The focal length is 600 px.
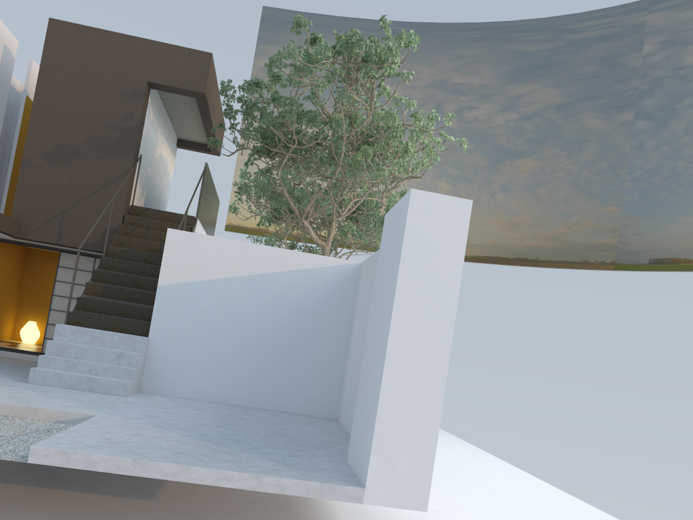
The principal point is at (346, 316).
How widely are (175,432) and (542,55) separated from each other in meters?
20.3

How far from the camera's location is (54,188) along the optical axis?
10001mm

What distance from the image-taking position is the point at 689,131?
1768 centimetres

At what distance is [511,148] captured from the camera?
825 inches

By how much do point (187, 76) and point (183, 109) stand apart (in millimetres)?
1517

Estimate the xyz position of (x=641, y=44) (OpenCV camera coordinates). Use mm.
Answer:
(9413, -8688, 19083)

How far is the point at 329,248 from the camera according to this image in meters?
10.5

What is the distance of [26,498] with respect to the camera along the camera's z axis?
527 centimetres

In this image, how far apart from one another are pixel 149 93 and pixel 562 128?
48.1 ft

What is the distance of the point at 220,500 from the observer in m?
6.18

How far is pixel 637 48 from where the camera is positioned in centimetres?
1914

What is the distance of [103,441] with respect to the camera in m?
4.54

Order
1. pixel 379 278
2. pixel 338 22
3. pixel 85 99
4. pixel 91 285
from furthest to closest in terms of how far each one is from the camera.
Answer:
pixel 338 22
pixel 85 99
pixel 91 285
pixel 379 278

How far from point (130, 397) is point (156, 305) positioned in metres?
1.37

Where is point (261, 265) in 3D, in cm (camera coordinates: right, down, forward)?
(-118, -71, 831)

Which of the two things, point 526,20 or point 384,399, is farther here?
point 526,20

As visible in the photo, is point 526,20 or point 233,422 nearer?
point 233,422

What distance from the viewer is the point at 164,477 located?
4160mm

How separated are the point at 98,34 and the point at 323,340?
6.70 metres

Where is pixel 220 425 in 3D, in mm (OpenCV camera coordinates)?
(-1306, 1134, 6217)

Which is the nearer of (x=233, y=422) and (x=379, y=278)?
(x=379, y=278)

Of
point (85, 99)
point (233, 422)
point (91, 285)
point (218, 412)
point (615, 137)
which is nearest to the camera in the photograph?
point (233, 422)

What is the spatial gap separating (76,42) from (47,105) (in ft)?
3.93
